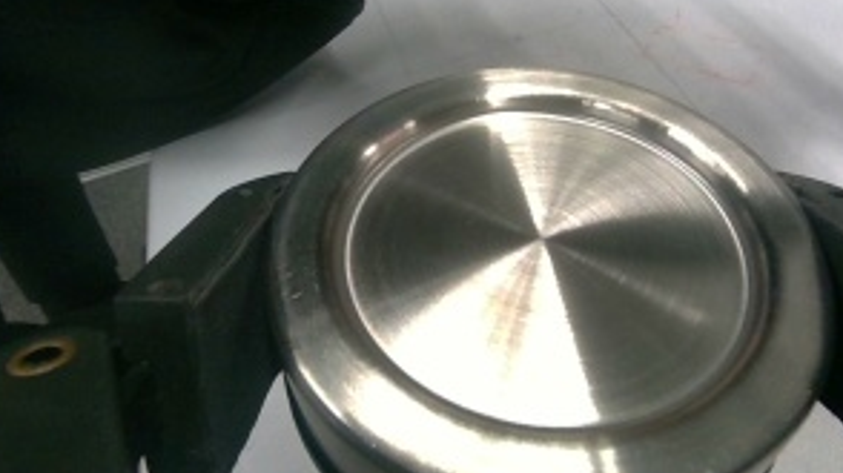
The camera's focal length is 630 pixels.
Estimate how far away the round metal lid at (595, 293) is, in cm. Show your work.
Actual size ≈ 6.3 cm
Edge pixels: (276, 293), (821, 293)
Size in pixels = 821 - 276 = 545 px
Depth = focal length * actual size / size in pixels = 630 * 6.3 / 545 = 7.3 cm
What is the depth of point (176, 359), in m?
0.06
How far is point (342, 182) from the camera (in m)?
0.08
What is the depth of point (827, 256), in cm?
7.8
